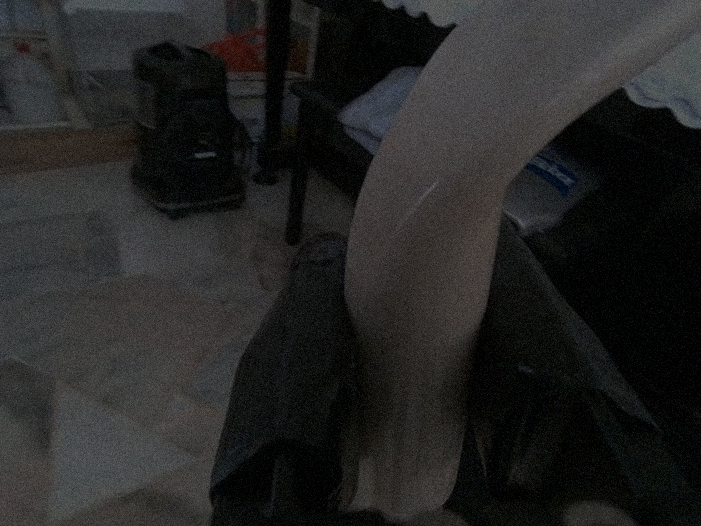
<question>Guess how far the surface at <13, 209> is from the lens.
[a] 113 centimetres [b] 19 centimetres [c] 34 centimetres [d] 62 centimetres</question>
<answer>a</answer>
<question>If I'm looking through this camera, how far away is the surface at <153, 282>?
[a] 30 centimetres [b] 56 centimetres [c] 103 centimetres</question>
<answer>c</answer>
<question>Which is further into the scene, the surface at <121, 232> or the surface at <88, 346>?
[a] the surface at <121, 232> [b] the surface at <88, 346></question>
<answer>a</answer>
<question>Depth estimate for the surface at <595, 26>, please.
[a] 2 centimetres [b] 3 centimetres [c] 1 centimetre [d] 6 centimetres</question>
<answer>d</answer>
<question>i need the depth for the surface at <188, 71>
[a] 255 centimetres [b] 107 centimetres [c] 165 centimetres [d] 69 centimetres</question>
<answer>b</answer>
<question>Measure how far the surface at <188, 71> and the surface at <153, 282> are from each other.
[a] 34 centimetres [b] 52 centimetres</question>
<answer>b</answer>
